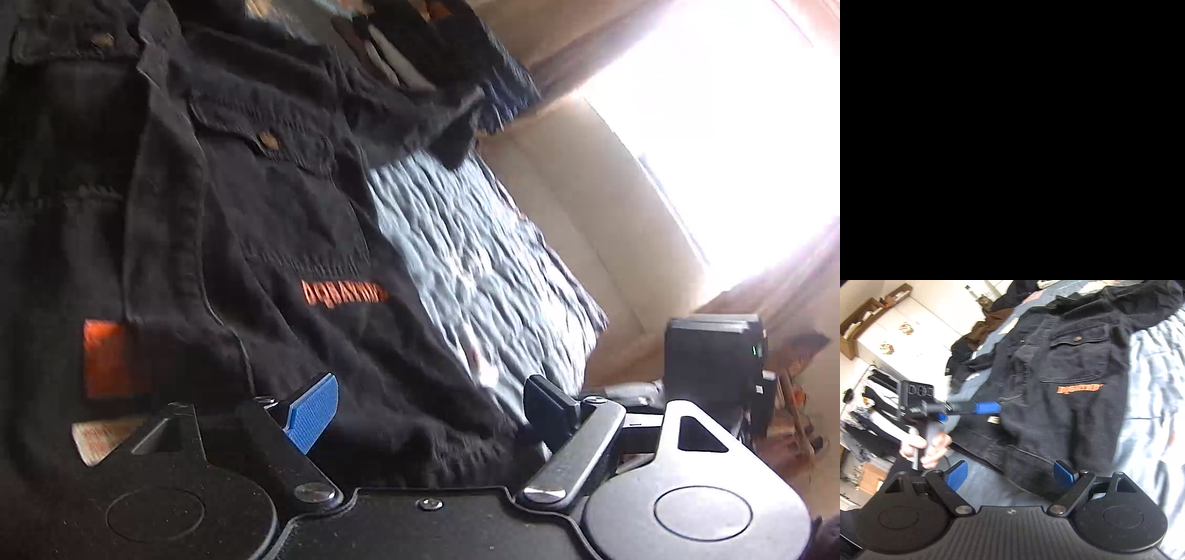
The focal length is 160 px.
- the black denim jacket at (1066,400) z distance from camera (mm): 254
- the tabby cat at (983,301) observed depth (mm): 1305
- measured depth of the spot at pixel (1051,351) (mm): 364
- 3D distance between the spot at pixel (931,479) and the tabby cat at (983,301) (mm): 1819
- farther from lens, the spot at pixel (1072,295) or the spot at pixel (931,479): spot at pixel (1072,295)
